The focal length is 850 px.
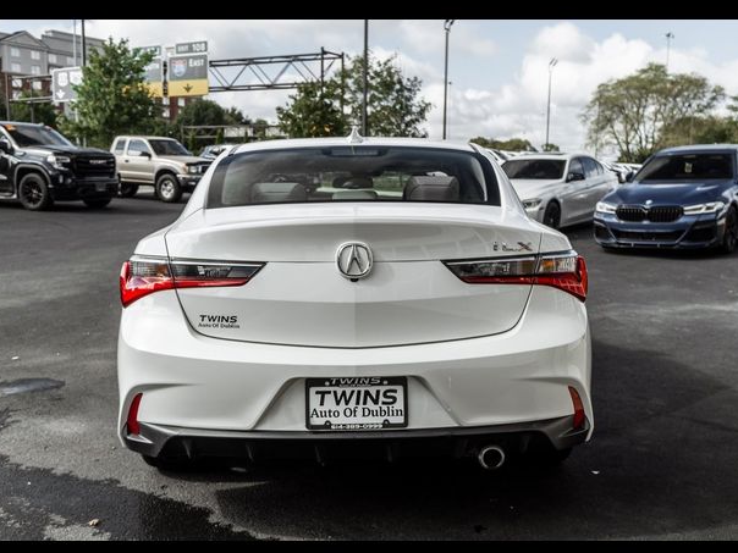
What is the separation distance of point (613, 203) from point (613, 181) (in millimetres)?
5302

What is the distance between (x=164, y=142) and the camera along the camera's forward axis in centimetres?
2616

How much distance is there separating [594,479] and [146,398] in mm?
2068

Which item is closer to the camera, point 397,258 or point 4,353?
point 397,258

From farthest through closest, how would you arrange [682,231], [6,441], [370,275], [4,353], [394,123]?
1. [394,123]
2. [682,231]
3. [4,353]
4. [6,441]
5. [370,275]

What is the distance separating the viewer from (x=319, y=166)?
429 cm

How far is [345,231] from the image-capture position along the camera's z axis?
10.2 ft

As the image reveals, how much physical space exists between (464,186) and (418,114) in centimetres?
4436

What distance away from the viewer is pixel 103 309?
8277 millimetres

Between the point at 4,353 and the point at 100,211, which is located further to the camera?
the point at 100,211

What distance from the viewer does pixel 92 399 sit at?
5230mm

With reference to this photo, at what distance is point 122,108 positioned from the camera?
122 feet

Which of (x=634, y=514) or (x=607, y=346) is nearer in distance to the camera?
(x=634, y=514)

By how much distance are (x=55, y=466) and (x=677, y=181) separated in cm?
1157

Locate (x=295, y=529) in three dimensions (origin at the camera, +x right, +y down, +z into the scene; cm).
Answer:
(-30, 101, 339)

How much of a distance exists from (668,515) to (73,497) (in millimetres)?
2536

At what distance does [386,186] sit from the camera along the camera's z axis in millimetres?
4296

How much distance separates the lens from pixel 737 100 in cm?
7557

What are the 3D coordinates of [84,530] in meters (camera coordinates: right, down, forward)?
(-1.13, 1.01, 3.36)

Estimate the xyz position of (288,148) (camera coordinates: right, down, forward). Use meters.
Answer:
(-0.42, -0.67, 4.43)

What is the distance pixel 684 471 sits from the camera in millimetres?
4006

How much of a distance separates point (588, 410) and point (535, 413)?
0.27 metres

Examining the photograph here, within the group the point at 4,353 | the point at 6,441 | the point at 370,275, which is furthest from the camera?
the point at 4,353
